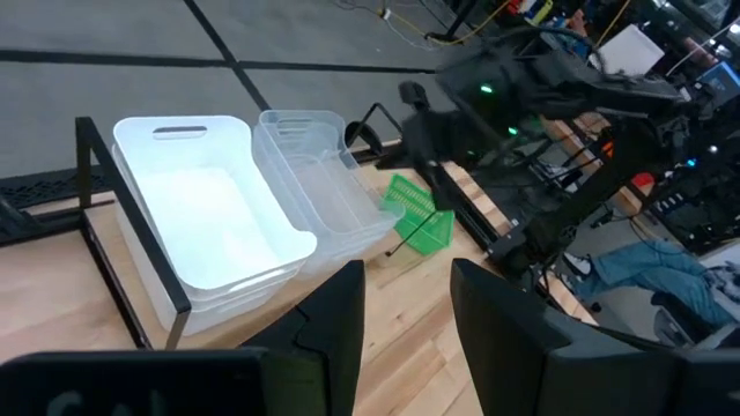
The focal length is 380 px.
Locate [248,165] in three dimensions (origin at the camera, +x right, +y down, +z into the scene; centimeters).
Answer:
(-14.6, -5.3, 43.4)

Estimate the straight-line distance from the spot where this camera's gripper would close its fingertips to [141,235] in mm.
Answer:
311

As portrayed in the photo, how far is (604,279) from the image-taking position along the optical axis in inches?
87.43

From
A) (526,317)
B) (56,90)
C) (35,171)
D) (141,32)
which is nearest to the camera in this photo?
(526,317)

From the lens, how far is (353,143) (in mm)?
815

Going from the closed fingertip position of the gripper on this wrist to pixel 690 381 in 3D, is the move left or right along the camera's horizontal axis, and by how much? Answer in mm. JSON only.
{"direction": "right", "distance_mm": 20}

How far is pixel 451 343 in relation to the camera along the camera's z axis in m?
0.635

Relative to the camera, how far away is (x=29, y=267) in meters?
0.389

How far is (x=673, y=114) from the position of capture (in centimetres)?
49.4

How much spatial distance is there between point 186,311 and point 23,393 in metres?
0.299

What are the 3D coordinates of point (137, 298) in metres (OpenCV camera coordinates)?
(-0.248, 0.091, 0.389)

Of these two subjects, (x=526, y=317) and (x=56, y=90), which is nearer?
(x=526, y=317)

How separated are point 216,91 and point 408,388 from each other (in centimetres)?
196.2

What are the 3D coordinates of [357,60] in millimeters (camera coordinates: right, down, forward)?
(-135, -1288, 3183)

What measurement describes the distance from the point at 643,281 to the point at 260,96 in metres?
2.460

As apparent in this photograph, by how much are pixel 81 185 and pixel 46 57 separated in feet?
5.690

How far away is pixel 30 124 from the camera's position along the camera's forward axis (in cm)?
138.8

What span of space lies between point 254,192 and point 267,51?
2.431m

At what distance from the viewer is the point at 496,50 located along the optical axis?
397 millimetres

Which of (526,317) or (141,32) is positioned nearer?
(526,317)

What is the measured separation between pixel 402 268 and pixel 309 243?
0.329m

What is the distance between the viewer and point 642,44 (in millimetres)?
1822

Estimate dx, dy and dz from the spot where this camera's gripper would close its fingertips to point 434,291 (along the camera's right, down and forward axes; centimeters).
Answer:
(10.1, 12.8, 58.0)

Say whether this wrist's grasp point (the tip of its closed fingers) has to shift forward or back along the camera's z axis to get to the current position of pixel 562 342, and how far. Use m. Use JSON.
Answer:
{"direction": "back", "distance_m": 0.049}

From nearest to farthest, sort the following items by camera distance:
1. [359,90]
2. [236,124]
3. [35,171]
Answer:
[236,124]
[35,171]
[359,90]

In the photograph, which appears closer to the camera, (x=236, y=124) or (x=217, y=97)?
(x=236, y=124)

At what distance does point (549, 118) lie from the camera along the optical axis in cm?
42.3
